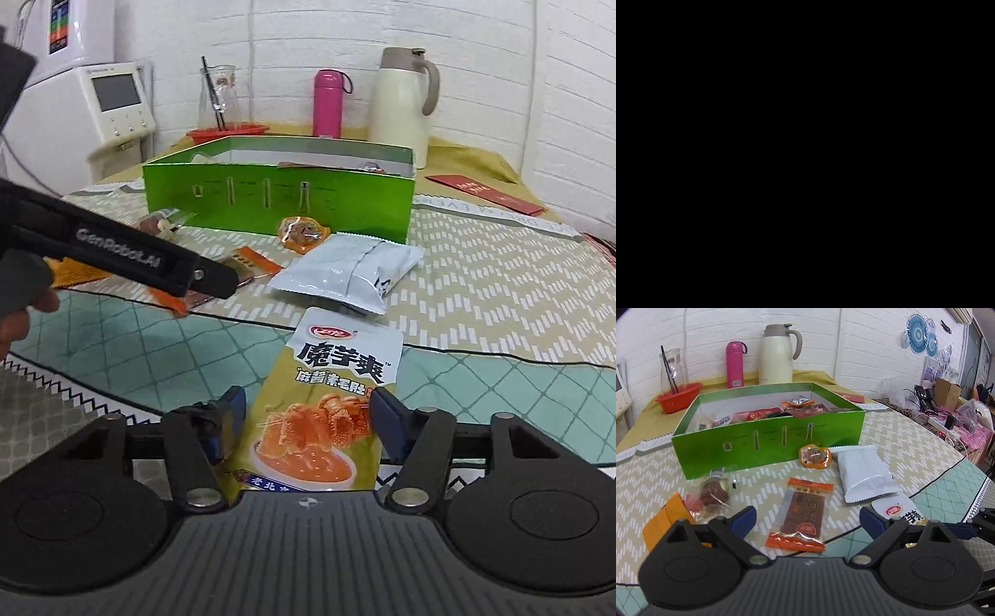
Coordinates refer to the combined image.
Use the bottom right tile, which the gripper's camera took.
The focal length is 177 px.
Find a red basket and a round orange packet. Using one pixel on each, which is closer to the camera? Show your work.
Red basket: pixel (679, 397), depth ≈ 39.2 cm
Round orange packet: pixel (815, 456), depth ≈ 24.6 cm
Comparison: 24.6 < 39.2
Closer: round orange packet
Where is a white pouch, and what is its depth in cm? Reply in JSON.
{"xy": [867, 471], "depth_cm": 21.1}
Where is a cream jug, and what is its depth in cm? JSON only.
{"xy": [778, 355], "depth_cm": 52.8}
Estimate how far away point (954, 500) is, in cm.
20.8
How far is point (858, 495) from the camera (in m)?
0.20
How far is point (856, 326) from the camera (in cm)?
66.2
